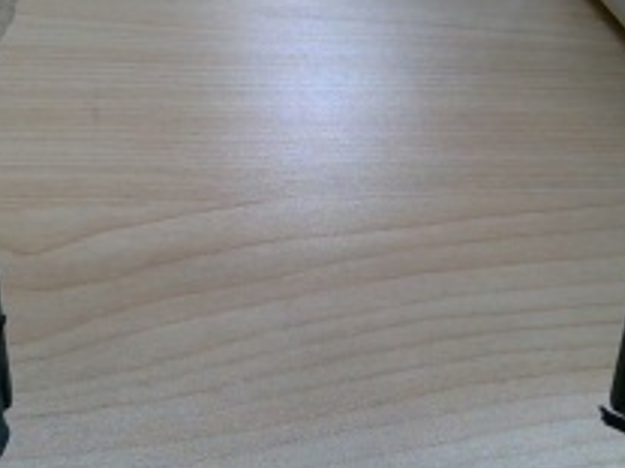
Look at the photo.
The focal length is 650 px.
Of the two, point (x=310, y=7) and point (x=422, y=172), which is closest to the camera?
I'd say point (x=422, y=172).
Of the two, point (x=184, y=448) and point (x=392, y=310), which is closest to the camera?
I'd say point (x=184, y=448).
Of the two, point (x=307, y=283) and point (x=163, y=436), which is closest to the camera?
I'd say point (x=163, y=436).
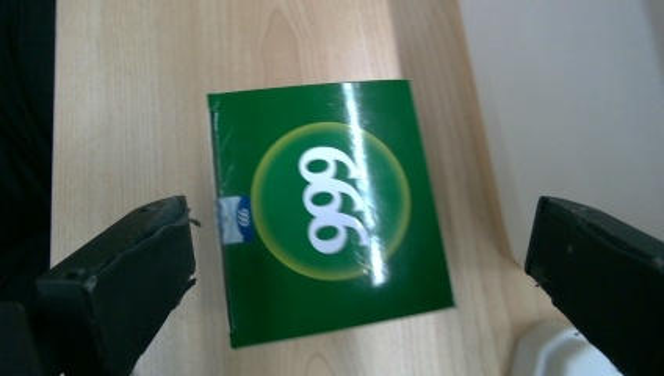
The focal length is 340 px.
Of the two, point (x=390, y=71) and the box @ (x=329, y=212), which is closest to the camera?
I'd say the box @ (x=329, y=212).
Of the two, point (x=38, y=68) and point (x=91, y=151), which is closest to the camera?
I'd say point (x=91, y=151).
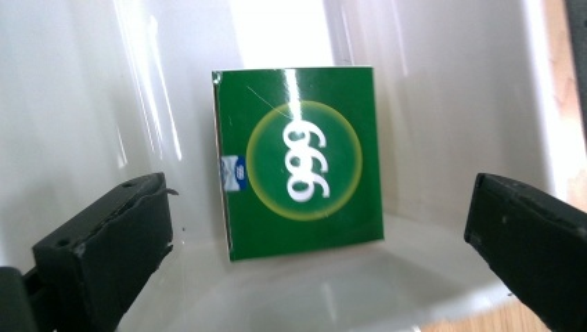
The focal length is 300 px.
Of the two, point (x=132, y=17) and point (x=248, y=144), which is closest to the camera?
I'd say point (x=248, y=144).
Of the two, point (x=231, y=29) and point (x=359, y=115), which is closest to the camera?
I'd say point (x=359, y=115).
